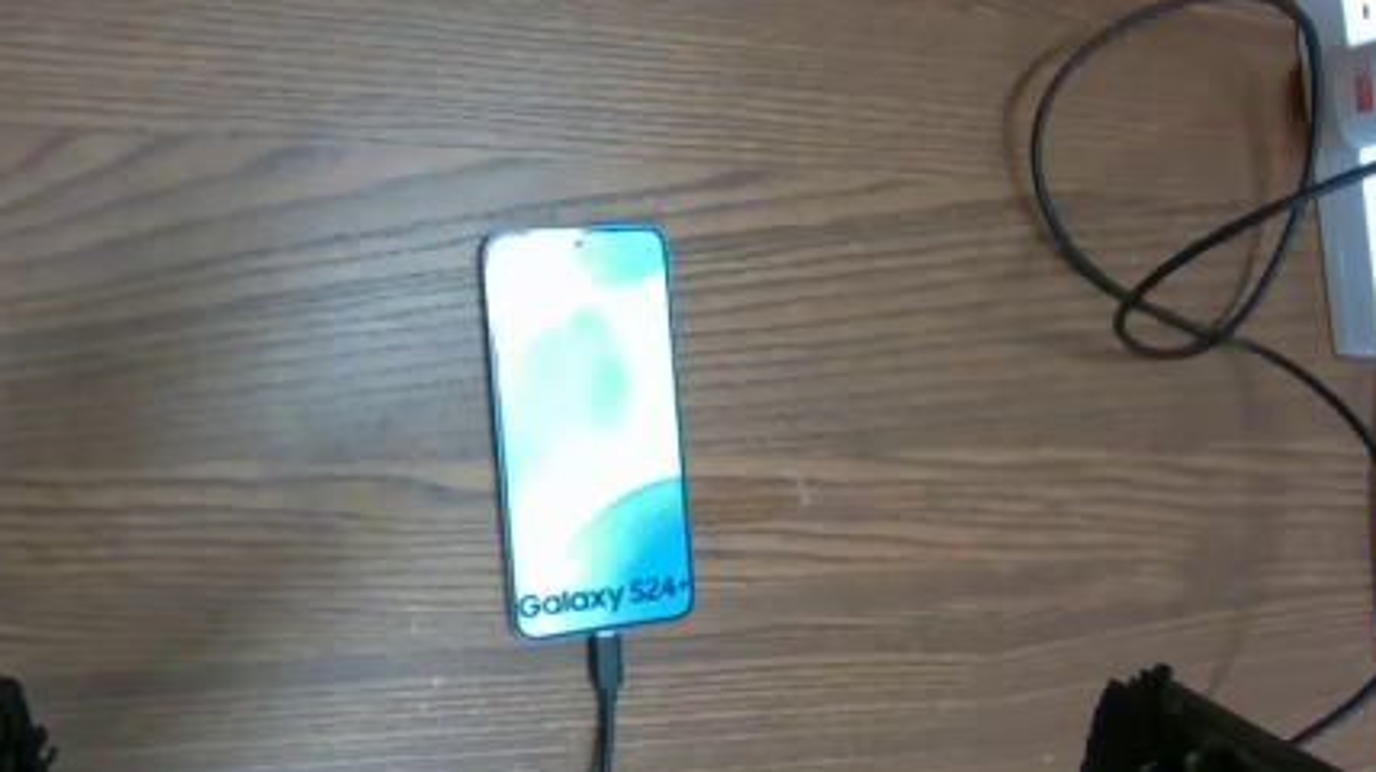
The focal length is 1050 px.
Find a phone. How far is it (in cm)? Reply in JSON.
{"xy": [593, 493], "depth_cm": 41.1}
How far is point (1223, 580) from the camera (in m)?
0.504
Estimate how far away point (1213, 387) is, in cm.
50.5
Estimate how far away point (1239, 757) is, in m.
0.076
